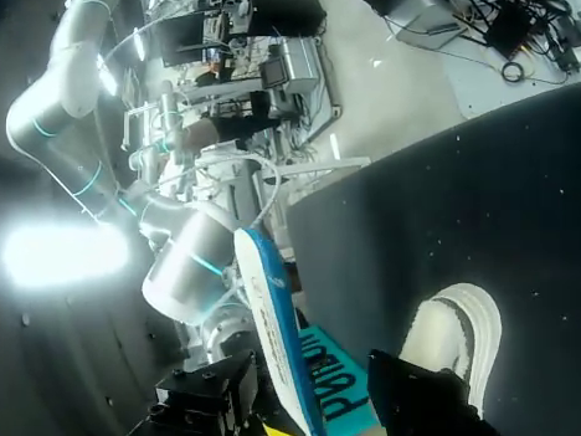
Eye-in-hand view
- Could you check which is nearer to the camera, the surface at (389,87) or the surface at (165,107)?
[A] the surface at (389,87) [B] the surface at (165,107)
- [A]
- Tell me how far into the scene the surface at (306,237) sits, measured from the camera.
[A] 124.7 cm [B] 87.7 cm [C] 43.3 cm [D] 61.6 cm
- [D]
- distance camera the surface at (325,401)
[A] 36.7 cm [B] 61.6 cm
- [A]
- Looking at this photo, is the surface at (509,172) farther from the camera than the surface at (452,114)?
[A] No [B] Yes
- [A]
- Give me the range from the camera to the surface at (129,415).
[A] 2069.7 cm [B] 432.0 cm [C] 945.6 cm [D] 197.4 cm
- [D]
